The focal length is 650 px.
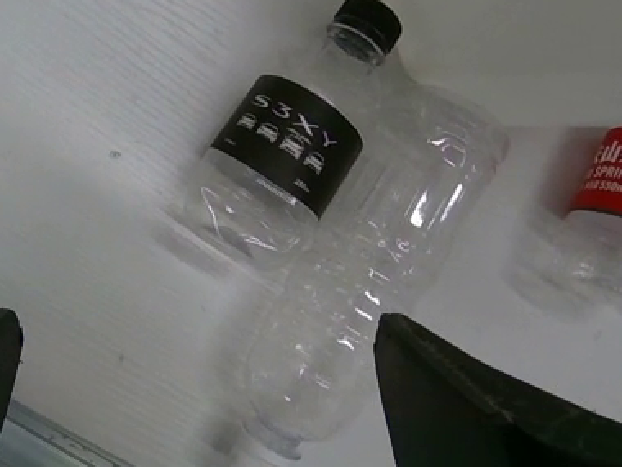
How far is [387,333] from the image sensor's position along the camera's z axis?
143 millimetres

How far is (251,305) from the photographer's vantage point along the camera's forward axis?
1.123 ft

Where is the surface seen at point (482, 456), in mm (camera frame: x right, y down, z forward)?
(23, 31, 92)

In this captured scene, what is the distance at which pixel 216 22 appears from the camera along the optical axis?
0.328 m

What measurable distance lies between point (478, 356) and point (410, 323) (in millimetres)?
266

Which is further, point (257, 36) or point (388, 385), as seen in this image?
point (257, 36)

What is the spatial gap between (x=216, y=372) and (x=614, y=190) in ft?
0.752

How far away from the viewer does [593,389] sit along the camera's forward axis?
1.349ft

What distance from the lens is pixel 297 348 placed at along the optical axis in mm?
306

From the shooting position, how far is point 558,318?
15.77 inches

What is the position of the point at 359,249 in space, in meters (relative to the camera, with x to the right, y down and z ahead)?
(0.023, 0.008, 0.331)

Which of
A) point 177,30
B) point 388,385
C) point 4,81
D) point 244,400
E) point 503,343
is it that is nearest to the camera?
point 388,385

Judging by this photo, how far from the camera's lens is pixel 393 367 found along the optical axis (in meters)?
0.137

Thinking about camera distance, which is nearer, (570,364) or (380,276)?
(380,276)

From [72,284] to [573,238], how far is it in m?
0.287

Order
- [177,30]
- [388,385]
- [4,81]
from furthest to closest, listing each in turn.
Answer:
[177,30], [4,81], [388,385]

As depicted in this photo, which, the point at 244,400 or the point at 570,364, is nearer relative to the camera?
the point at 244,400

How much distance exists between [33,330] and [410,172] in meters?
0.209

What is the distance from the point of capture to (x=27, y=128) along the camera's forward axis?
0.302 meters

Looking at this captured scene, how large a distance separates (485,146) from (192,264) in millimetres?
162

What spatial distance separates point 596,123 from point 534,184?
0.102 metres

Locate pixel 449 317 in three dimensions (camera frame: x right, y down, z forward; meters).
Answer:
(0.077, 0.048, 0.379)

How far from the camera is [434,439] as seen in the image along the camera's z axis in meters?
0.110
